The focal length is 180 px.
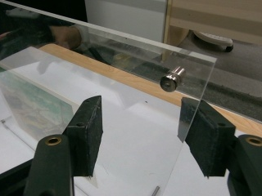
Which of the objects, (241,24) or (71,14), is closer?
(241,24)

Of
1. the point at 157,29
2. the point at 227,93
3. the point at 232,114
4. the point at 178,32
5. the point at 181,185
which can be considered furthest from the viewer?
the point at 178,32

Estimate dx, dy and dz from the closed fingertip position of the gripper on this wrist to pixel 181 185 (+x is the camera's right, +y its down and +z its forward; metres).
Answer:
(0.067, 0.121, 0.148)

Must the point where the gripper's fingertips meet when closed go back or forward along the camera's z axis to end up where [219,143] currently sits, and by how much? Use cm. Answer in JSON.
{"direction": "back", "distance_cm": 4.2}

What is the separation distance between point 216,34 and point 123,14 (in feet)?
2.391

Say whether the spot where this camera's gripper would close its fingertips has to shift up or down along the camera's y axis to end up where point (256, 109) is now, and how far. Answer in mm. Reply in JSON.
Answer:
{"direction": "down", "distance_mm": 69}

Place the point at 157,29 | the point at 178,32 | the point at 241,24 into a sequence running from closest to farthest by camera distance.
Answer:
1. the point at 241,24
2. the point at 157,29
3. the point at 178,32

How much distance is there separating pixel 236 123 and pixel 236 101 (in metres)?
0.978

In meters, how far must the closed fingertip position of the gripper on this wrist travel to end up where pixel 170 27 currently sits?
1.395

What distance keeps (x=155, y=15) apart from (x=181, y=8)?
0.191 metres

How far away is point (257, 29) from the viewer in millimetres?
1049

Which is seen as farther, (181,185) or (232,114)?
(232,114)

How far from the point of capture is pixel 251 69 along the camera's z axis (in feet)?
4.659

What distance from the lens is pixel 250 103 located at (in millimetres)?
1180

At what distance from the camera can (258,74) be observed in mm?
1375

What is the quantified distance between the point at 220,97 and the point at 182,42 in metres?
0.756

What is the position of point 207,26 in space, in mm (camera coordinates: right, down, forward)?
(509, -478, 1192)

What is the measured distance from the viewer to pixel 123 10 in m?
1.420

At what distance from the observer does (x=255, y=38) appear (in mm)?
1084

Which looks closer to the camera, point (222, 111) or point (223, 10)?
point (222, 111)

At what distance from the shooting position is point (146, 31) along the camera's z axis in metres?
1.441

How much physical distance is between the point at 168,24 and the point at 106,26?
1.932ft

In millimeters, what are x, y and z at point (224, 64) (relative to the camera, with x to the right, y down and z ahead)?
(771, -273, 1477)

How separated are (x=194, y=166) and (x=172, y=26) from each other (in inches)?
51.40

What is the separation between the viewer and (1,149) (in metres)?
0.307

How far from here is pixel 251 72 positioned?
1399 millimetres

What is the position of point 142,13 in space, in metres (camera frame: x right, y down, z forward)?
(0.090, -0.645, 1.351)
